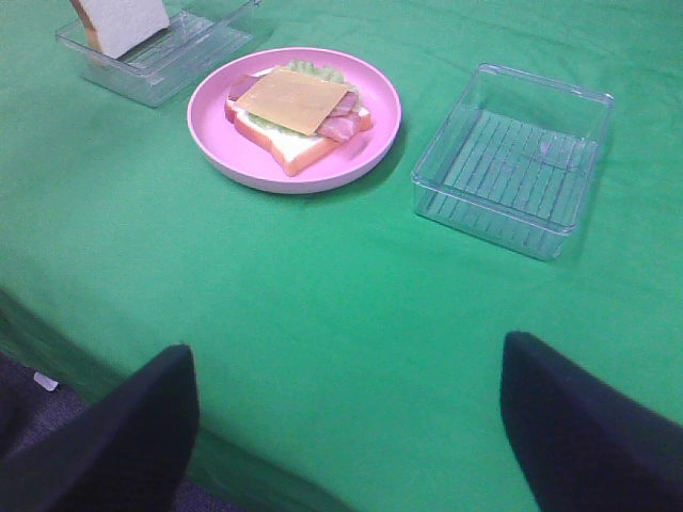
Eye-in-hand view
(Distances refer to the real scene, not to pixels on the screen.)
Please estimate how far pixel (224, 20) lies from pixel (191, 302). 14.9 inches
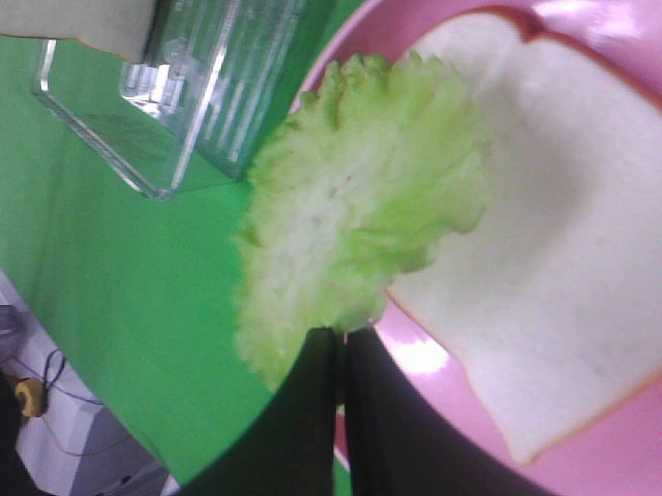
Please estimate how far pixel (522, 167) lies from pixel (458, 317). 2.1 inches
